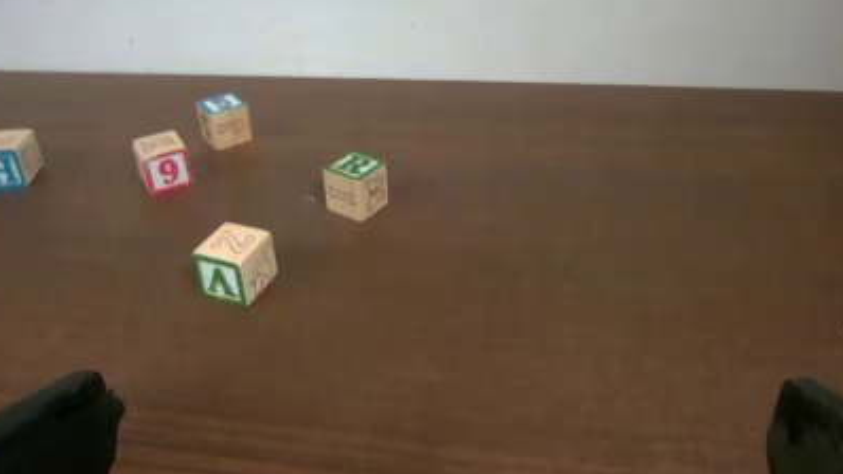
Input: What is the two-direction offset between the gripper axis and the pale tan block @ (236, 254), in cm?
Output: 10.7 centimeters to the left / 12.3 centimeters down
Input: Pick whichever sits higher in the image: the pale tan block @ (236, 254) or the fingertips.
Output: the pale tan block @ (236, 254)
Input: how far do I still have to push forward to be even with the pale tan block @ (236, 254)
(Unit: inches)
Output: roughly 9.1 inches
